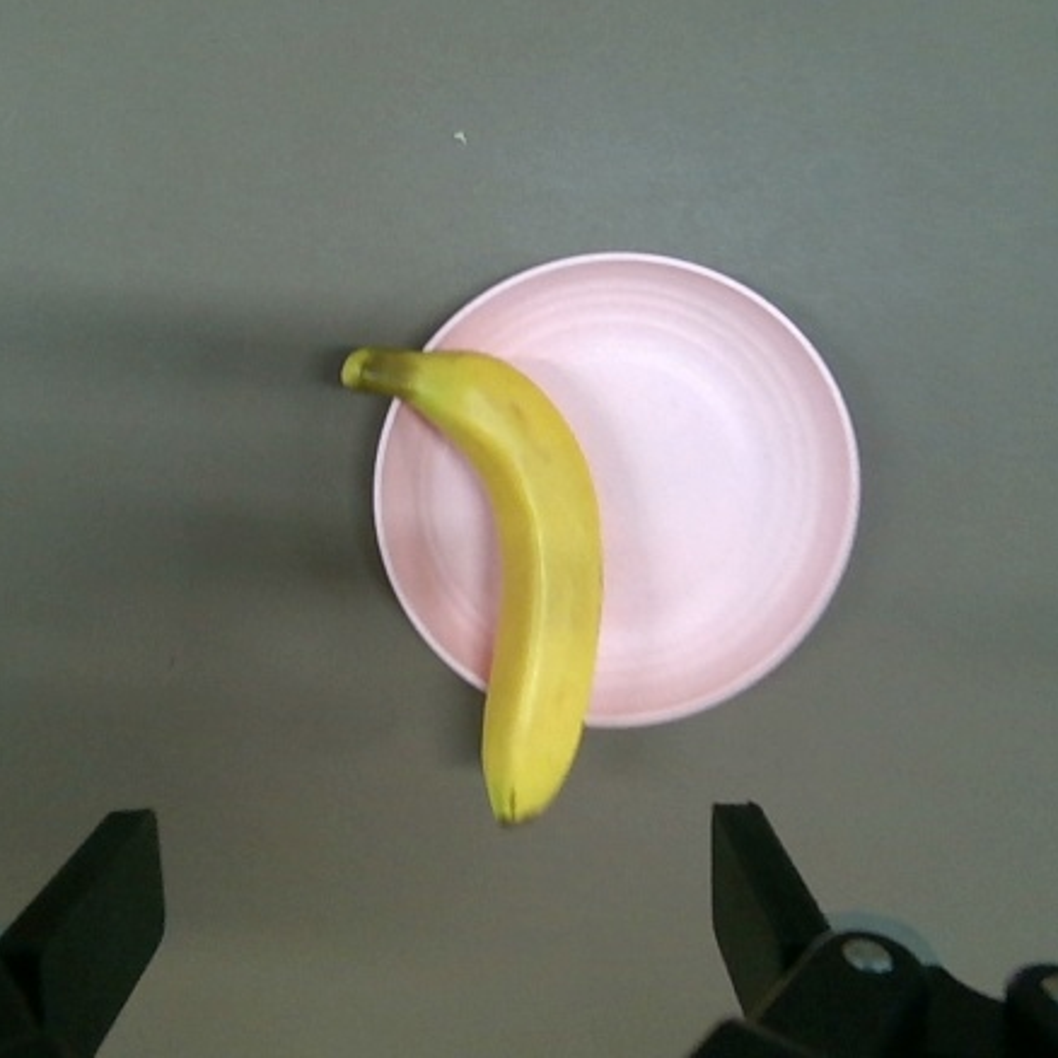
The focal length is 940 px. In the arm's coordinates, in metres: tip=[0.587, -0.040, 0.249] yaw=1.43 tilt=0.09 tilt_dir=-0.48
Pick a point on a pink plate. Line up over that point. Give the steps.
Pink plate: at (704, 407)
Going straight down, the gripper lands at: (483, 513)
Error right in the picture: about 0.092 m
Error up in the picture: about 0.043 m
Picture right, in the arm's axes = (cos(yaw), sin(yaw)) = (cos(1.43), sin(1.43)) = (0.140, 0.990)
Picture up, in the arm's axes = (-sin(yaw), cos(yaw)) = (-0.990, 0.140)
Move = error right * picture right + error up * picture up = 0.092 * (0.140, 0.990) + 0.043 * (-0.990, 0.140) = (-0.030, 0.097) m
New position = tip + move = (0.587, -0.040) + (-0.030, 0.097) = (0.557, 0.057) m
Distance to move = sqrt((-0.030)^2 + 0.097^2) = 0.102 m
Lined up before the move (within 0.02 m)? 0.102 >= 0.02, so no
